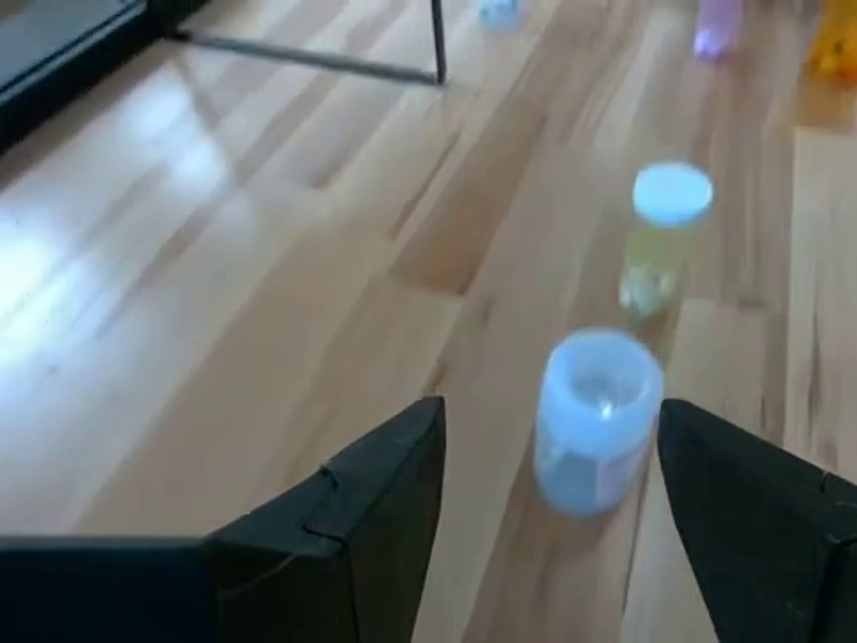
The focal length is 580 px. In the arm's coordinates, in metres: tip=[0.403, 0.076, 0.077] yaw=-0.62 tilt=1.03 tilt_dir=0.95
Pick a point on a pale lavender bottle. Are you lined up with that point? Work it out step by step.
Pale lavender bottle: at (597, 424)
Spot straight below the gripper: (547, 573)
Error right in the image ≈ 0.012 m
Error up in the image ≈ 0.021 m
Image right, in the arm's axes = (cos(yaw), sin(yaw)) = (cos(-0.62), sin(-0.62)) = (0.814, -0.581)
Image up, in the arm's axes = (-sin(yaw), cos(yaw)) = (0.581, 0.814)
Move = error right × image right + error up × image up = 0.012 × (0.814, -0.581) + 0.021 × (0.581, 0.814) = (0.022, 0.010) m
New position = tip + move = (0.403, 0.076) + (0.022, 0.010) = (0.425, 0.086) m
Length of the move = √(0.022² + 0.010²) = 0.024 m
Lined up (within 0.02 m)? 0.024 ≥ 0.02, so no
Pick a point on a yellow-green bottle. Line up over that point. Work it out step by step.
Yellow-green bottle: at (665, 233)
Spot straight below the gripper: (547, 573)
Error right in the image ≈ 0.044 m
Error up in the image ≈ 0.099 m
Image right, in the arm's axes = (cos(yaw), sin(yaw)) = (cos(-0.62), sin(-0.62)) = (0.814, -0.581)
Image up, in the arm's axes = (-sin(yaw), cos(yaw)) = (0.581, 0.814)
Move = error right × image right + error up × image up = 0.044 × (0.814, -0.581) + 0.099 × (0.581, 0.814) = (0.093, 0.055) m
New position = tip + move = (0.403, 0.076) + (0.093, 0.055) = (0.496, 0.131) m
Length of the move = √(0.093² + 0.055²) = 0.108 m
Lined up already (within 0.02 m)? 0.108 ≥ 0.02, so no
